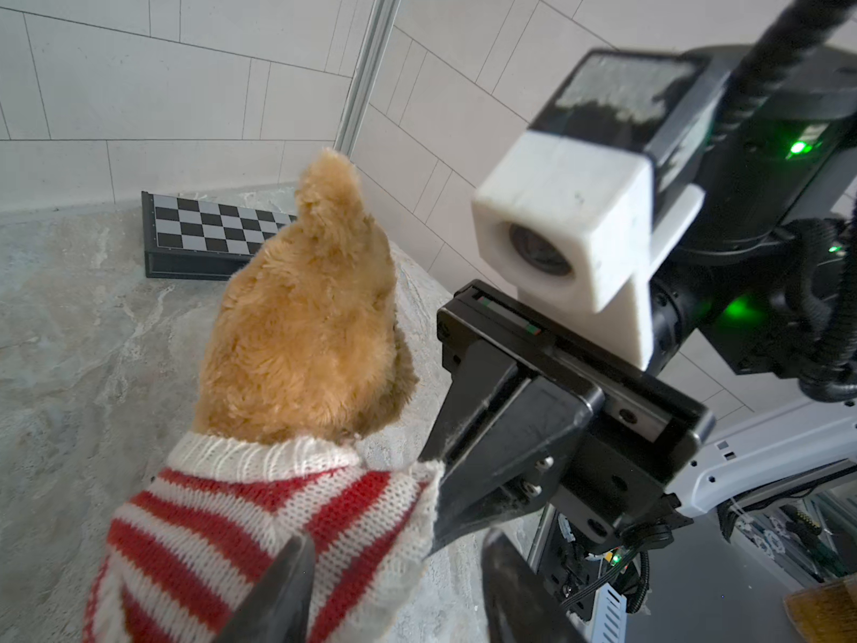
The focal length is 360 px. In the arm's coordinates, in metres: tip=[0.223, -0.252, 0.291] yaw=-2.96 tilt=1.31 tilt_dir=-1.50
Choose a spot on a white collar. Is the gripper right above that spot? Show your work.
White collar: at (262, 454)
Where the gripper would land: (371, 571)
Error right in the image ≈ -0.038 m
Error up in the image ≈ 0.033 m
Image right, in the arm's axes = (cos(yaw), sin(yaw)) = (cos(-2.96), sin(-2.96)) = (-0.984, -0.181)
Image up, in the arm's axes = (-sin(yaw), cos(yaw)) = (0.181, -0.984)
Move = error right * image right + error up * image up = -0.038 * (-0.984, -0.181) + 0.033 * (0.181, -0.984) = (0.043, -0.026) m
New position = tip + move = (0.223, -0.252) + (0.043, -0.026) = (0.266, -0.278) m
Distance to move = sqrt(0.043^2 + (-0.026)^2) = 0.050 m
Lined up (within 0.02 m)? 0.050 >= 0.02, so no
